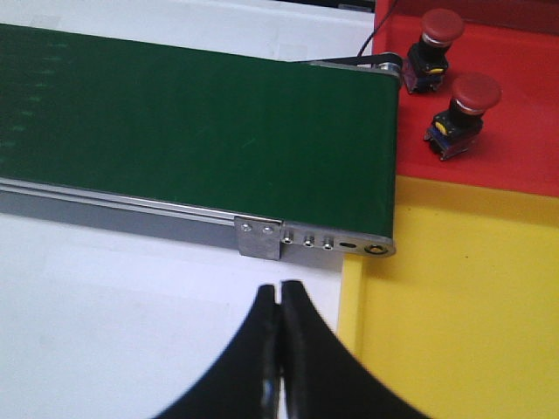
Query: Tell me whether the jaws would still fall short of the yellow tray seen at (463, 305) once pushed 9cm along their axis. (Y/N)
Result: Y
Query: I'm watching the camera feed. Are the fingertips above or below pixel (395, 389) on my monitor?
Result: above
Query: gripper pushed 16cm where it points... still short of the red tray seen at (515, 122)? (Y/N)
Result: Y
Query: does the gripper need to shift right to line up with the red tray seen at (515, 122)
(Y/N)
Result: Y
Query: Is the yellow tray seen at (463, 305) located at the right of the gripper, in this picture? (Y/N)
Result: Y
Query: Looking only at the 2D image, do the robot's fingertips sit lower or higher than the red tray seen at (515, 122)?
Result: lower
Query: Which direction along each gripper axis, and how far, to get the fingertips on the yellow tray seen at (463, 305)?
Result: right 14.2cm, then down 12.7cm, then forward 19.3cm
